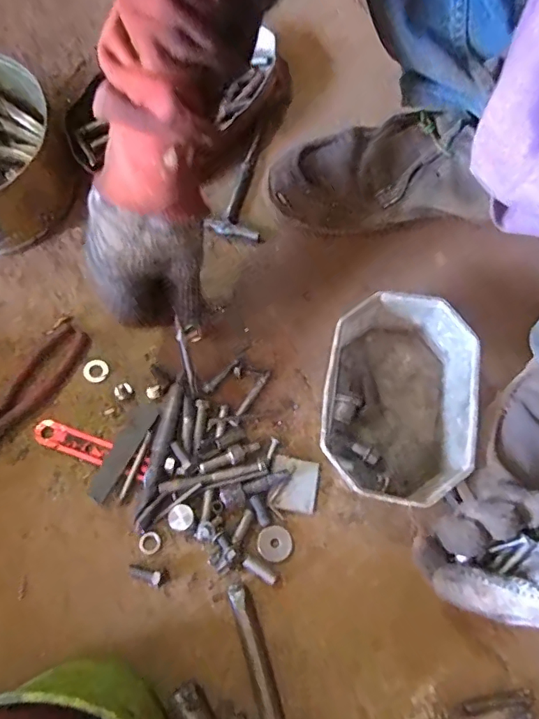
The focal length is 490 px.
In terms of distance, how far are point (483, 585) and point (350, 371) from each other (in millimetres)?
219

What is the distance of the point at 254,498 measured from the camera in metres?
0.429

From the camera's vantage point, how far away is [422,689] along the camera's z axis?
392mm

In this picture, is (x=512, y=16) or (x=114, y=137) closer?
(x=114, y=137)

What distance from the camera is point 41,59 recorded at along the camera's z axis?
1.970 ft

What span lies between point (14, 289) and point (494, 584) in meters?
0.500

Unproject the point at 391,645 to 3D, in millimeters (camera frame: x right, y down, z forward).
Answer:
(107, 252, 413)

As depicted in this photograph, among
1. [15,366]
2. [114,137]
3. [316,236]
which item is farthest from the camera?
[316,236]

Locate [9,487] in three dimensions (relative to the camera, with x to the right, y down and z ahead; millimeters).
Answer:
(-238, 118, 429)

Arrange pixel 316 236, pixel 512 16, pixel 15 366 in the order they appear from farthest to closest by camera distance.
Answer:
pixel 316 236, pixel 15 366, pixel 512 16

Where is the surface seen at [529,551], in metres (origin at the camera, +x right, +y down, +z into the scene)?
(0.186, 0.138, 0.345)

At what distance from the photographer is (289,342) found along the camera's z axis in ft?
1.640

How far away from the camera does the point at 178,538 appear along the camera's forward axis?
16.52 inches

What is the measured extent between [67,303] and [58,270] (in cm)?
4.0

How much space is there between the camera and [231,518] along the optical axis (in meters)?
0.430

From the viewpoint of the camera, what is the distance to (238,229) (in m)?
0.531

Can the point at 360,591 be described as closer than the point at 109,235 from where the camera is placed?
No

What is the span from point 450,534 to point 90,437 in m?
0.317

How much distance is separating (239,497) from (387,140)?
0.360 metres

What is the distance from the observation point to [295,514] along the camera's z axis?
17.13 inches

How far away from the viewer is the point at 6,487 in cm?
42.9

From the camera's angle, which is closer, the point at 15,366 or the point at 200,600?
the point at 200,600

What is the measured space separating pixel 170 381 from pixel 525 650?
0.394 meters
